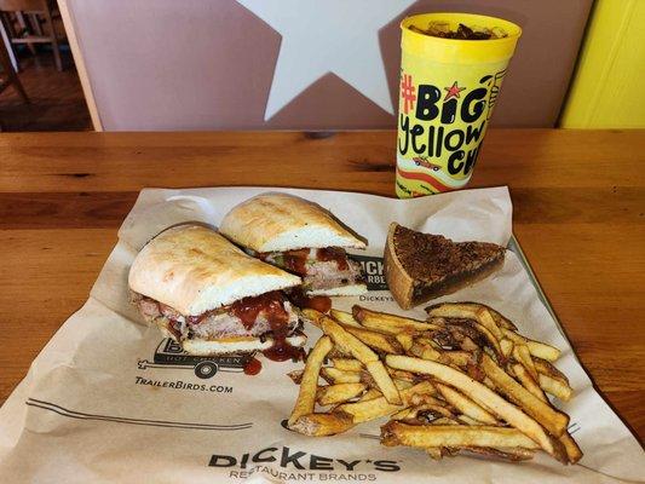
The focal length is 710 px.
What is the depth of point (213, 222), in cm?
59.4
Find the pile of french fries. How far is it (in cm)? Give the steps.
Location: (436, 382)
Edge pixels: (291, 373), (566, 399)
Size in pixels = √((566 - 291)² + (399 - 373)²) = 276 px
Physical size ≈ 17.7 cm
Distance = focal length × physical size / size in pixels = 710 × 17.7 / 276 = 45.5 cm
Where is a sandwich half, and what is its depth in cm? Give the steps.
Location: (213, 294)
Edge pixels: (134, 259), (305, 338)
Size in pixels = √((305 - 134)² + (338 - 259)²) = 188 px
Physical size ≈ 13.4 cm
Distance = focal length × physical size / size in pixels = 710 × 13.4 / 188 = 50.6 cm
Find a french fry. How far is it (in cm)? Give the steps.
Location: (482, 398)
Edge pixels: (387, 355), (564, 454)
Size in pixels = √((564 - 387)² + (454 - 355)²) = 203 px
Physical size ≈ 12.5 cm
Distance = focal length × physical size / size in pixels = 710 × 12.5 / 203 = 43.7 cm
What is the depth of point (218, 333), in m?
0.512
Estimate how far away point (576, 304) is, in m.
0.515
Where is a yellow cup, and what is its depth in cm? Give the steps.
Location: (447, 101)
Edge pixels: (420, 195), (468, 13)
Size in pixels = √((468 - 420)² + (195 - 13)²) = 188 px
Physical size ≈ 14.4 cm
Distance = focal length × physical size / size in pixels = 710 × 14.4 / 188 = 54.4 cm
